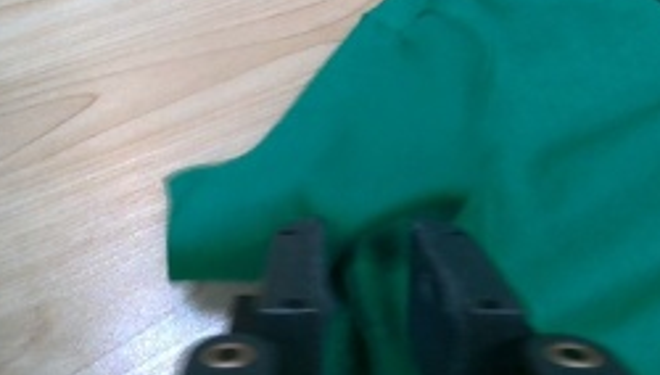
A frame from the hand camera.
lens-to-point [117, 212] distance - 15 cm
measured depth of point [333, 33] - 17 cm
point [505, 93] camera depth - 15 cm
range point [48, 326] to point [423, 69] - 11 cm
